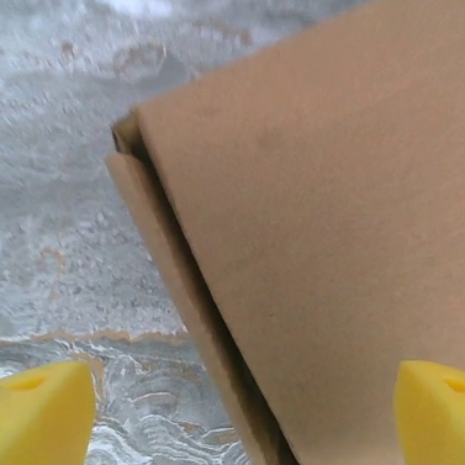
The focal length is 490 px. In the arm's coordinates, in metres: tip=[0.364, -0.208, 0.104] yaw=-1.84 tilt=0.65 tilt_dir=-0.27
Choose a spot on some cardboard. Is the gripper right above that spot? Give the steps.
Cardboard: pixel (391, 188)
Going straight down, the gripper lands at: (243, 367)
Gap right in the image ≈ 0.040 m
Gap up in the image ≈ 0.047 m
Image right, in the arm's axes = (cos(yaw), sin(yaw)) = (cos(-1.84), sin(-1.84)) = (-0.266, -0.964)
Image up, in the arm's axes = (-sin(yaw), cos(yaw)) = (0.964, -0.266)
Move = gap right × image right + gap up × image up = 0.040 × (-0.266, -0.964) + 0.047 × (0.964, -0.266) = (0.035, -0.051) m
Target = tip + move = (0.364, -0.208) + (0.035, -0.051) = (0.399, -0.259) m
Length of the move = √(0.035² + (-0.051)²) = 0.062 m
Lined up (within 0.02 m)? 0.062 ≥ 0.02, so no
